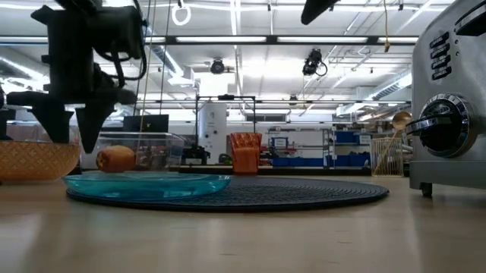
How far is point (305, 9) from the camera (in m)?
0.383
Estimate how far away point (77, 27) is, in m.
0.364
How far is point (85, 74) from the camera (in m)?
0.375
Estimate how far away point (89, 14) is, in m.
0.360
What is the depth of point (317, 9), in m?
0.377
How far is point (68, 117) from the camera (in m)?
0.409
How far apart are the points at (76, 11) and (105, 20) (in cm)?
8.3
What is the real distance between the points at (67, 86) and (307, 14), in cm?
37.3
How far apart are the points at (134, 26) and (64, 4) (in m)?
0.108
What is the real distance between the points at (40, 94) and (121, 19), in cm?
18.1
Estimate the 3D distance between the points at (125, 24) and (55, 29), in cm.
10.4
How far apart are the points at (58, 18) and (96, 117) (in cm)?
14.7
